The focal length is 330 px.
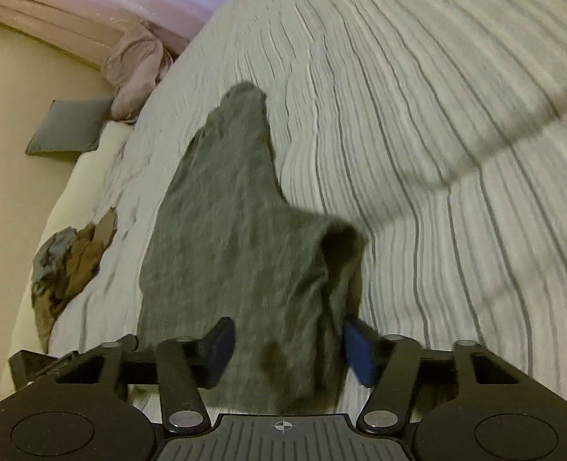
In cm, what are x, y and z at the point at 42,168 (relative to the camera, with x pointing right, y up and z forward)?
(-124.7, 33.7, 137.4)

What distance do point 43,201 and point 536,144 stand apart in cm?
180.0

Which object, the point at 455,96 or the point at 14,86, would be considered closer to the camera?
the point at 455,96

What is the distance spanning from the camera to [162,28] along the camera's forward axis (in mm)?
1665

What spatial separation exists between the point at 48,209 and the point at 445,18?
1736mm

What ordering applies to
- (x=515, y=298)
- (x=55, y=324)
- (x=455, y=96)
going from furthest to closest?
1. (x=55, y=324)
2. (x=455, y=96)
3. (x=515, y=298)

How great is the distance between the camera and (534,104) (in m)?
0.114

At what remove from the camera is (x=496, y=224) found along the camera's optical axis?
0.114 m

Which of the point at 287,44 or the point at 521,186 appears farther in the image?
the point at 287,44

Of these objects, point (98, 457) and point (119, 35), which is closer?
point (98, 457)

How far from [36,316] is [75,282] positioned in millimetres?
224

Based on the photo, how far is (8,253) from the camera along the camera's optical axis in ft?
3.713

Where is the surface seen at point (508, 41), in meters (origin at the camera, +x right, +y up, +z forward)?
(0.129, 0.111, 0.135)

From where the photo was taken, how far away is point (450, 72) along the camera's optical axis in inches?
6.58

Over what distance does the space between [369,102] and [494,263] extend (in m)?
0.153

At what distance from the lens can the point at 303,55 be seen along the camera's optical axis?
34.3 centimetres

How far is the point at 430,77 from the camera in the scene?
179mm

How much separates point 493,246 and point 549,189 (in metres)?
0.034

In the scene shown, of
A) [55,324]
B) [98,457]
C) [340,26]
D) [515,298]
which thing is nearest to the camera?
[98,457]

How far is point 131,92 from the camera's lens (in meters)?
1.545

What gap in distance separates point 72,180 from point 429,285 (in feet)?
5.463

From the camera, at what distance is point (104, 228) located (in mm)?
822

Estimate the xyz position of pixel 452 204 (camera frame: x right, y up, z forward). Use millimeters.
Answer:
(78, 13, 139)
